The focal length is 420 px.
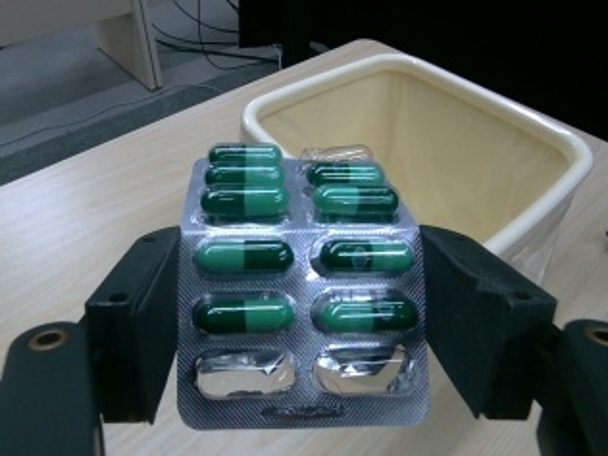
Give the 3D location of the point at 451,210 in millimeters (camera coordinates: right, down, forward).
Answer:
(115, -14, 341)

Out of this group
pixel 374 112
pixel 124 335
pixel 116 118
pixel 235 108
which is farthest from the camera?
pixel 116 118

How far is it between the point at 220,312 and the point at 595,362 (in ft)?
0.20

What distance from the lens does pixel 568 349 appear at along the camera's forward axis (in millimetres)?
65

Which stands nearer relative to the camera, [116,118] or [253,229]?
[253,229]

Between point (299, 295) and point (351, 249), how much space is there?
1.5 cm

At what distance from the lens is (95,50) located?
1929 mm

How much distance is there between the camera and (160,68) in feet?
6.05

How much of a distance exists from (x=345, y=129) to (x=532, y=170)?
0.13 meters

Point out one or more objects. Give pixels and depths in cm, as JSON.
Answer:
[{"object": "green capsule blister pack", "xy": [299, 287], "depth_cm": 9.1}]

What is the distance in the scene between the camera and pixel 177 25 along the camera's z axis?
2072 mm

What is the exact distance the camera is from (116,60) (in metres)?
1.85

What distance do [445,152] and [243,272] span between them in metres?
0.27

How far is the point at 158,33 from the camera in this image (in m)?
2.00

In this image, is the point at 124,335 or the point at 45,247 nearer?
the point at 124,335

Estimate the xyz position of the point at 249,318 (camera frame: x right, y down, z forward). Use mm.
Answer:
(-11, 19, 85)

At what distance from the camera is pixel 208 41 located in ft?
6.50

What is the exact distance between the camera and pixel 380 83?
1.031 feet
